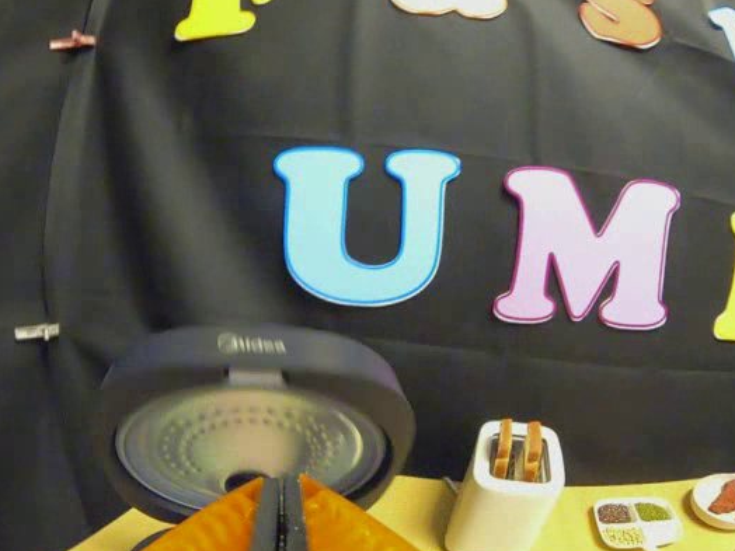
Which is the far one, the surface at (631, 142) or the surface at (263, 52)? -> The surface at (263, 52)
the depth at the surface at (427, 142), in cm? -> 76.4 cm
More than 39 cm between the camera and the surface at (236, 297)? -> Yep
How far does the camera sit from the surface at (125, 67), in cm? -> 81.3 cm
please estimate depth for the surface at (213, 310)
[cm] -> 81.5 cm
Work out how far the surface at (236, 297) is from the surface at (631, 142). [cm] -> 81.7 cm
